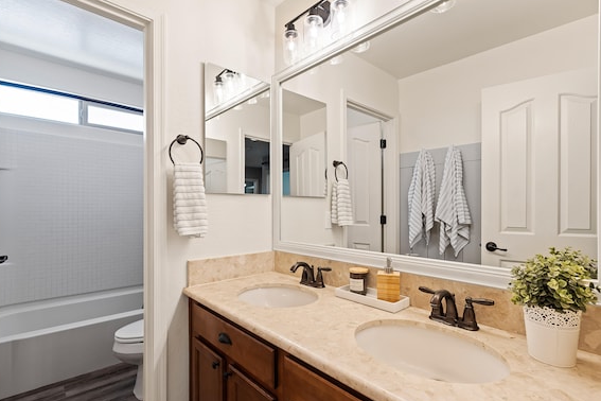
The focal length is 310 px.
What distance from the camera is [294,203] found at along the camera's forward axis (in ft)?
6.27

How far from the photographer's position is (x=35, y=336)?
83.9 inches

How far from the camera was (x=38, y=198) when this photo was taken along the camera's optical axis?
2.58 m

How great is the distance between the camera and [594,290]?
33.5 inches

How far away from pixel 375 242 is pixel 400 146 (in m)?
0.45

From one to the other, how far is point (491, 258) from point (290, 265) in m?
1.08

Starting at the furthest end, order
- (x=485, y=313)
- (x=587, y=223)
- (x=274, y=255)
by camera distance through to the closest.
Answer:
(x=274, y=255)
(x=485, y=313)
(x=587, y=223)

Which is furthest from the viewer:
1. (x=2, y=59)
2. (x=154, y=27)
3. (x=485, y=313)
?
(x=2, y=59)

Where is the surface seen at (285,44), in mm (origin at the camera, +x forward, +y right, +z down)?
(1886, -86, -925)

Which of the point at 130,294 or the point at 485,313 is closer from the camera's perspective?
the point at 485,313

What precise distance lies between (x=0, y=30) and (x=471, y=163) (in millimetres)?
3112

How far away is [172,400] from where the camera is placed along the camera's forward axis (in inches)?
61.6

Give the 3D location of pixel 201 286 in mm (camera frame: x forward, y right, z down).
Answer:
(1607, -504, 444)

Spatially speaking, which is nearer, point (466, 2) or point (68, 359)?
point (466, 2)

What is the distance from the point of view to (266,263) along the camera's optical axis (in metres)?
1.94

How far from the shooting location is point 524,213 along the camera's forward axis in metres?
1.02

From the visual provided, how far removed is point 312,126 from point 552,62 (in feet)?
3.71

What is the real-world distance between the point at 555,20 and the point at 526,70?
0.15 m

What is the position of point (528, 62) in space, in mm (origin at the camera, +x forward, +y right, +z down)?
(1011, 737, -446)

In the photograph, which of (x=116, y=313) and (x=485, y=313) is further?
(x=116, y=313)

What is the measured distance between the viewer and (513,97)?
1043 millimetres

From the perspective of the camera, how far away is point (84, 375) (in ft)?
7.45

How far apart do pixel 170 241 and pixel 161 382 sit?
2.26ft
